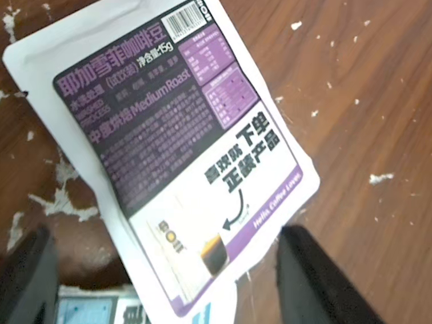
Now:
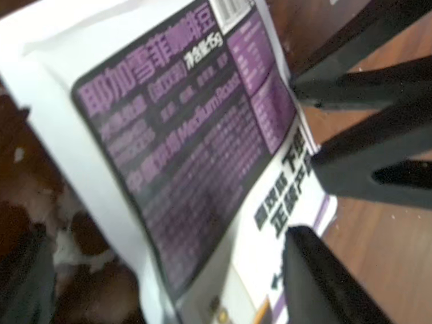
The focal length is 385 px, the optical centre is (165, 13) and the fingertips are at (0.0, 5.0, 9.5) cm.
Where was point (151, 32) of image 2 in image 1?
[110, 45]
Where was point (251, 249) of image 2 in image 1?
[200, 195]
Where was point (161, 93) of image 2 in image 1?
[116, 83]
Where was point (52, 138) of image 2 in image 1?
[42, 111]
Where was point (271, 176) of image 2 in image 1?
[223, 146]
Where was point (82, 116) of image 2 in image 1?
[59, 97]
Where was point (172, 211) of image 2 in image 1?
[123, 158]
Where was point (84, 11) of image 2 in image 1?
[64, 34]
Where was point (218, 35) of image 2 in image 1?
[169, 43]
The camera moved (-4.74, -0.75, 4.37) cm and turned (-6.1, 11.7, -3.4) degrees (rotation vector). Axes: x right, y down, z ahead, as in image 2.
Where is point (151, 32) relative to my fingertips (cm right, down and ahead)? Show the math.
Match in image 1: (110, 45)
Lens distortion: small
Without the rotation = (110, 45) rotated by (6.1, -11.7, 3.4) degrees = (26, -1)
Parallax in x = 26 - 151 = -125 px
Pixels from centre = 26 - 165 = -139 px
Depth = (focal length * move right - pixels from centre * move ahead) / parallax = (385 * (-4.74) - (-139) * 4.37) / (-125) = (-1824.9 - (-607.43)) / (-125) = -1217.47 / (-125) = 9.7 cm
Right of the camera = (x - centre x) * depth / focal length = (151 - 165) * 9.7 / 385 = -0.4 cm
Down from the camera = (y - centre y) * depth / focal length = (32 - 13) * 9.7 / 385 = 0.5 cm
From the fingertips = (right, down, depth) - fingertips = (-0.4, 0.5, 9.7) - (0.0, 5.0, 9.5) = (-0.4, -4.5, 0.2) cm
Would closing now pinch that exact spot? no
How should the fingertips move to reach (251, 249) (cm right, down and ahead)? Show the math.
Match in image 1: (200, 195)
Lens distortion: small
Without the rotation = (200, 195) rotated by (6.1, -11.7, 3.4) degrees = (112, 147)
Parallax in x = 112 - 251 = -139 px
Pixels from centre = 112 - 165 = -53 px
Depth = (focal length * move right - pixels from centre * move ahead) / parallax = (385 * (-4.74) - (-53) * 4.37) / (-139) = (-1824.9 - (-231.61)) / (-139) = -1593.29 / (-139) = 11.5 cm
Right of the camera: about 2.5 cm
Down from the camera: about 6.6 cm
From the fingertips = (right, down, depth) - fingertips = (2.5, 6.6, 11.5) - (0.0, 5.0, 9.5) = (2.5, 1.6, 2.0) cm
Would closing now pinch that exact spot? no
